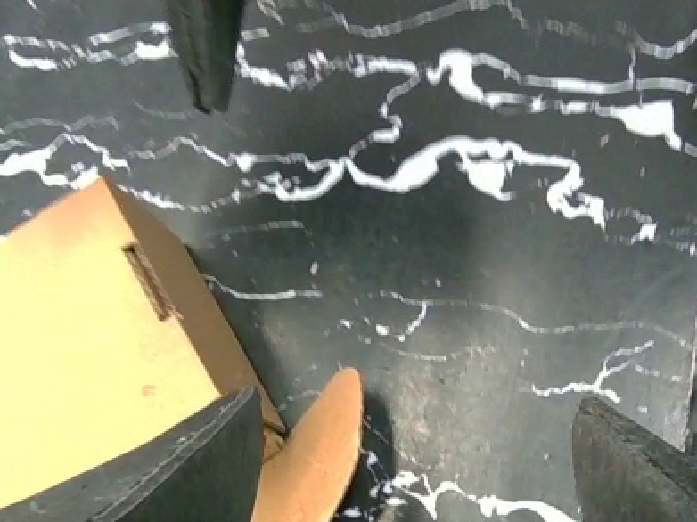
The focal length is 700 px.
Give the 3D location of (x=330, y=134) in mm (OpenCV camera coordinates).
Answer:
(-6, -49, 283)

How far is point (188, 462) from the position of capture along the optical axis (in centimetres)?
10.3

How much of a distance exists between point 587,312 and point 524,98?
0.09m

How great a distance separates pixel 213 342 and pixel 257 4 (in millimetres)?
170

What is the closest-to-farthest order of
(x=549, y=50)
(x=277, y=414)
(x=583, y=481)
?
(x=583, y=481) → (x=277, y=414) → (x=549, y=50)

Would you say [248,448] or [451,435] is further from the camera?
[451,435]

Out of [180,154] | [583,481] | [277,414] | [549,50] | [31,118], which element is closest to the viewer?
[583,481]

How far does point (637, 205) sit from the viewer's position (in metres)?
0.24

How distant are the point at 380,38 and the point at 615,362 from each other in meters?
0.16

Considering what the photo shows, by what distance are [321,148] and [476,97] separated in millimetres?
63

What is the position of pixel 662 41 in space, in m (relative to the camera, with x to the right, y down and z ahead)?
(0.119, -0.083, 0.261)

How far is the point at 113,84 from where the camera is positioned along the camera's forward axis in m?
0.32

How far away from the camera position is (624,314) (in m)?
0.22

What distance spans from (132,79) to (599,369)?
0.23 m

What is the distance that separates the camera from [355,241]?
0.26m

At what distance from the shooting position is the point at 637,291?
0.737ft

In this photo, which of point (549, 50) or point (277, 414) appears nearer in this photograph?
point (277, 414)

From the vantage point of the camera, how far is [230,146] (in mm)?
293

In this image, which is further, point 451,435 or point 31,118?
point 31,118

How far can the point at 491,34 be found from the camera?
28.3 cm

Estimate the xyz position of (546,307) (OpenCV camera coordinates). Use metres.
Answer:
(0.067, 0.016, 0.231)

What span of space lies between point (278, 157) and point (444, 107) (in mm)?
68

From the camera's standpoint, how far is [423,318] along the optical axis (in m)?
0.24
